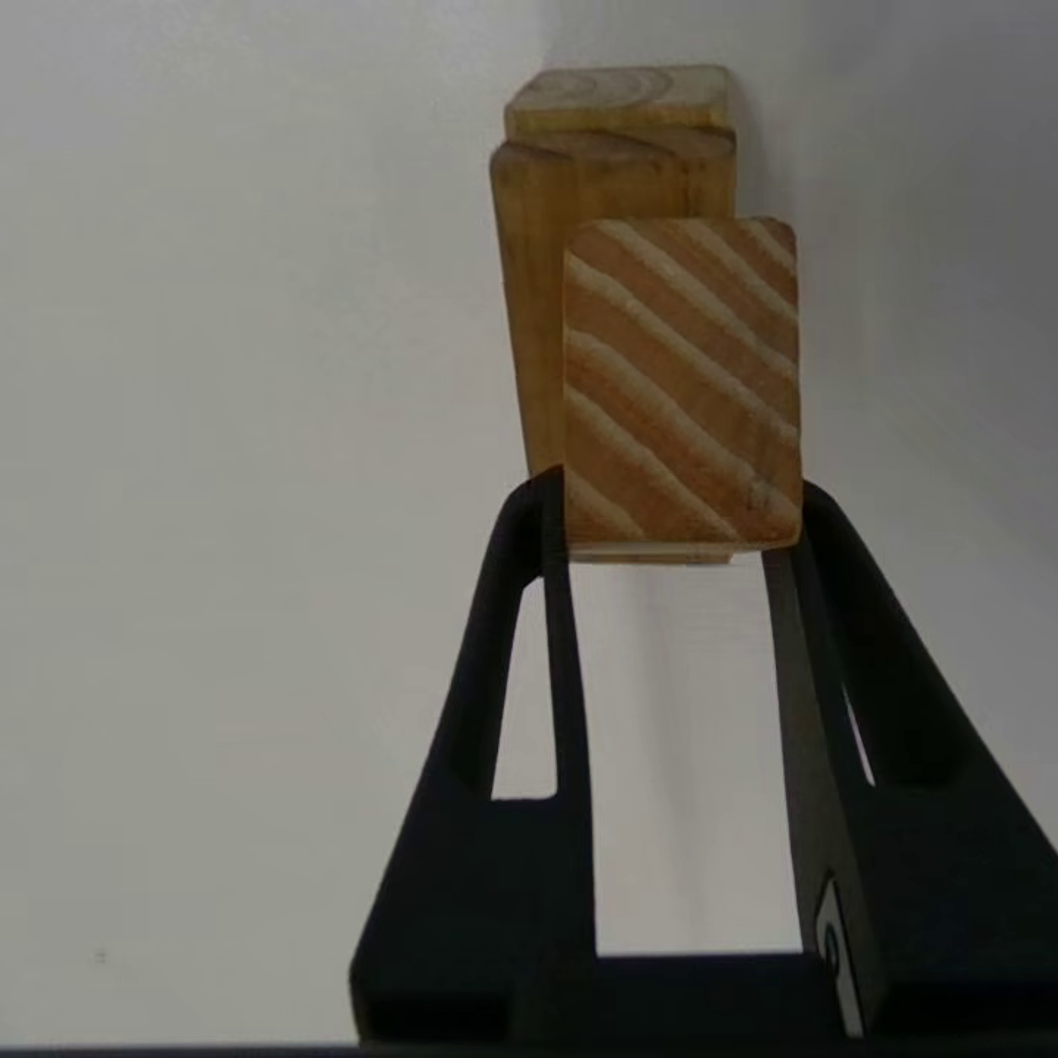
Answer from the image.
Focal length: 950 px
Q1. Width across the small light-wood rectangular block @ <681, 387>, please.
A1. 24 mm

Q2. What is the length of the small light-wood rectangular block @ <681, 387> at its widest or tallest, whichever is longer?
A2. 34 mm

